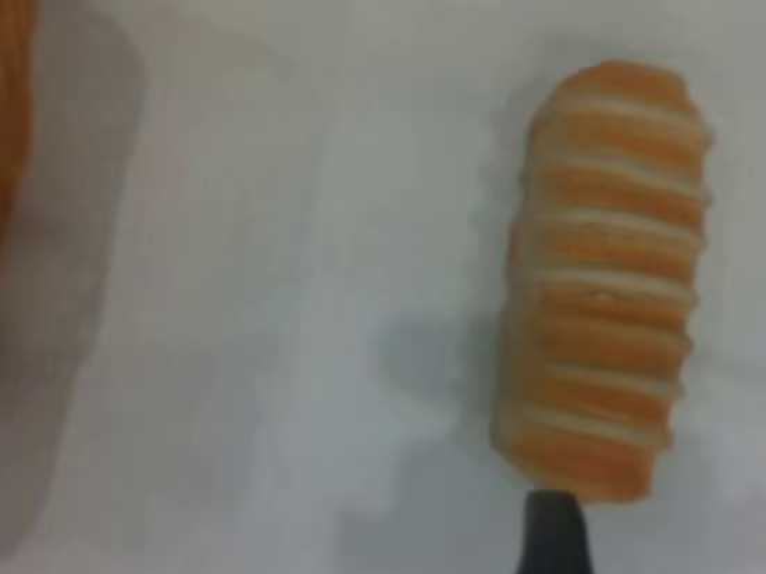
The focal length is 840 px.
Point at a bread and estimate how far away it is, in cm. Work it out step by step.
Pixel: (606, 236)
Edge pixels: (509, 269), (694, 292)
Size in pixels = √((694 - 509)² + (292 - 269)²) = 186 px
Real size ≈ 6.1 cm
Distance = focal length × real size / size in pixels = 840 × 6.1 / 186 = 27.5 cm
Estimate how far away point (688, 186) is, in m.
0.283
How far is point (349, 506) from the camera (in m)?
0.296
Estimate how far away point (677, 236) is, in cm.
27.8
